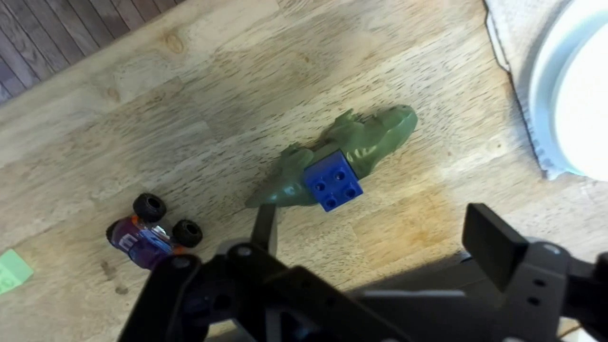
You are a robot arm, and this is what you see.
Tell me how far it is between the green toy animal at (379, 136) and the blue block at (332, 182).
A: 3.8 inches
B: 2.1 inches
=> B
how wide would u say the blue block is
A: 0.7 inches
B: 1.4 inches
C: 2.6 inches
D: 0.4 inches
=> B
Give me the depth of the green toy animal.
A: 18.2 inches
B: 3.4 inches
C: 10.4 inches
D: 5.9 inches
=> C
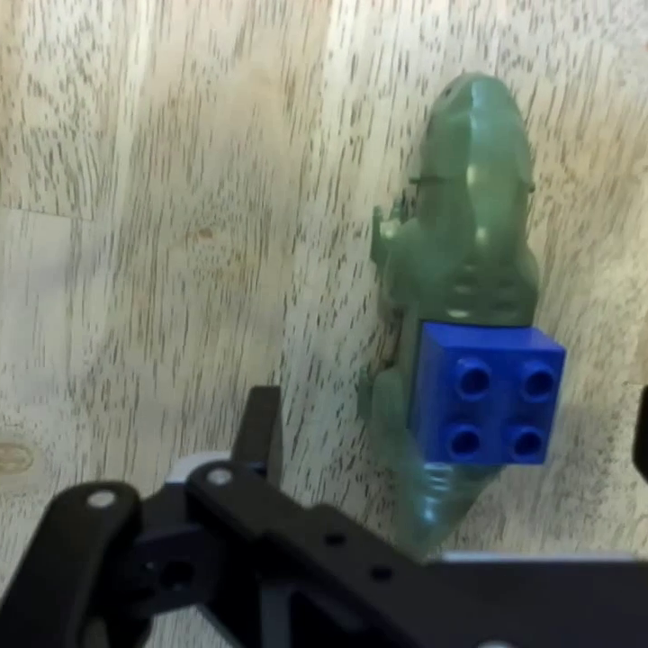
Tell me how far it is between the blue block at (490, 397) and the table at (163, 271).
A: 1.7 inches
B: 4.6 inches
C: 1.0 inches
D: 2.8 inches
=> B
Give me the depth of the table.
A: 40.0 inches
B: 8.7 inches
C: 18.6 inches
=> B
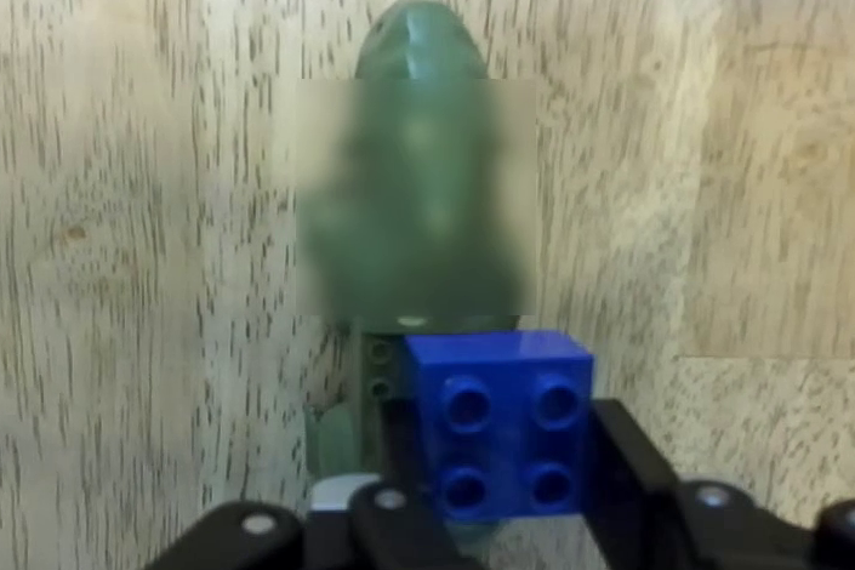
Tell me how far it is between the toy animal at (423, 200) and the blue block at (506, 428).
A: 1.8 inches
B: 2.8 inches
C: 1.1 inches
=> A
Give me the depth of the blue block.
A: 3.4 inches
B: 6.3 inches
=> B
